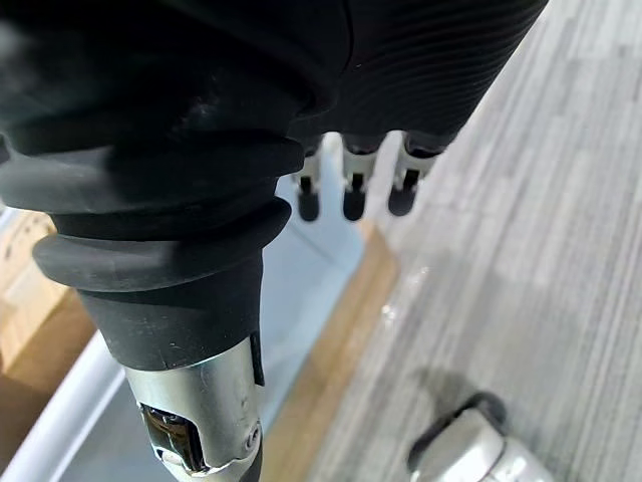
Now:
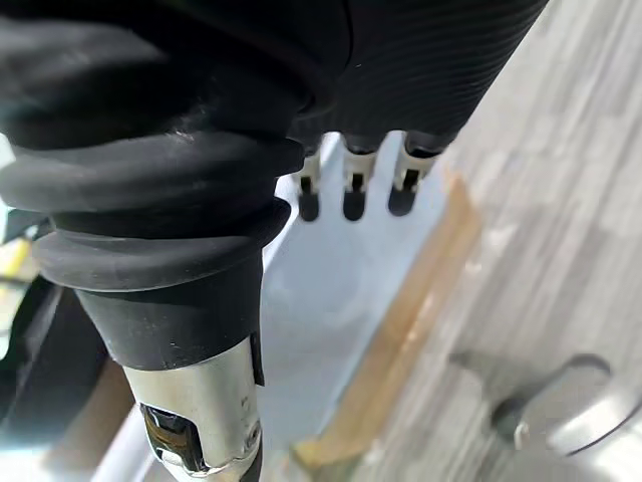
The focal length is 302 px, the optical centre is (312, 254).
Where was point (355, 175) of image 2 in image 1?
on the gripper
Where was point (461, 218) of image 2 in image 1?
[380, 263]
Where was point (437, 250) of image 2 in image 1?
[357, 293]
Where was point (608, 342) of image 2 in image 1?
[504, 381]
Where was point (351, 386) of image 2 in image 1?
[268, 437]
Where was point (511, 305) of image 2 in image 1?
[424, 345]
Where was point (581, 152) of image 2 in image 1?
[480, 207]
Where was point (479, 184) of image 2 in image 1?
[399, 230]
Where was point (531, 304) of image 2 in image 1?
[440, 344]
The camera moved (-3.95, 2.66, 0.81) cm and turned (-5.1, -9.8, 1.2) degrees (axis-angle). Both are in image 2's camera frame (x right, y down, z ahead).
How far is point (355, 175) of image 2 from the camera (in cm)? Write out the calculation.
In image 1: it moves with the camera, so can't triangulate
Depth by eye ≈ 13.6 cm
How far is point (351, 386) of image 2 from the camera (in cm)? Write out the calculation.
In image 1: (268, 437)
Lens distortion: small
Corrected for the turn = (268, 437) rotated by (5.1, 9.8, -1.2) degrees = (324, 401)
Shift in x = 324 - 351 = -27 px
Pixels from centre = 324 - 312 = 12 px
Depth = (focal length * move right - pixels from centre * move ahead) / shift = (302 * (-3.95) - 12 * 0.81) / (-27) = (-1192.9 - 9.72) / (-27) = -1202.62 / (-27) = 44.5 cm
